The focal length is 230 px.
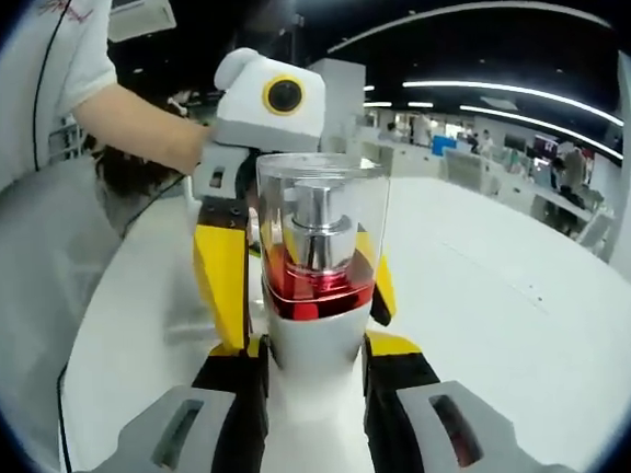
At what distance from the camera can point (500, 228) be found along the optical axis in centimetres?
46.8

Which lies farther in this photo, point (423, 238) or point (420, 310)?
point (423, 238)

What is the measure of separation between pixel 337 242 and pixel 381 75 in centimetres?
594.5

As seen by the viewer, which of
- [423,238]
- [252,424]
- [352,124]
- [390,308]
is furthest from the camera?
[352,124]

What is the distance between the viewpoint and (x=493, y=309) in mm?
222

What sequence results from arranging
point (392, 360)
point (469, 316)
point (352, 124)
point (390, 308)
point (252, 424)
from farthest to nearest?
point (352, 124)
point (469, 316)
point (390, 308)
point (392, 360)
point (252, 424)

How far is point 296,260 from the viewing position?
7.3cm

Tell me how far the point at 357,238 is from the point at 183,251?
1.121ft

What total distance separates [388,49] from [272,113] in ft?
15.840

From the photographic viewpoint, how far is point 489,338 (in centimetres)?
18.1

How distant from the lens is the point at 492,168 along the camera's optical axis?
1652 mm

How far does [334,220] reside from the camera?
69 mm

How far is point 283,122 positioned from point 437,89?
19.478 ft

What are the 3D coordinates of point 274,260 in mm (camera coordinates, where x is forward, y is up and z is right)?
(77, -8, -14)

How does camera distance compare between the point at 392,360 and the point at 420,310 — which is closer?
the point at 392,360

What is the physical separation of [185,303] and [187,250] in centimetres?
13.2

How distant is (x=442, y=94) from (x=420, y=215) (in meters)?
5.608

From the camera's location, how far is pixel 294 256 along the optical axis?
73 mm

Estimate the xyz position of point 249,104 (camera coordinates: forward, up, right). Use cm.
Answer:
(12.3, 8.1, -4.1)

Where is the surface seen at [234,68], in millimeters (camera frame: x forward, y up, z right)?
(125, 118, -57)

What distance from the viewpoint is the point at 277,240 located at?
7.4 cm

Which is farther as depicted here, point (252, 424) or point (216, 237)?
point (216, 237)

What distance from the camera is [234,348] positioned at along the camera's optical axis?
8.4cm
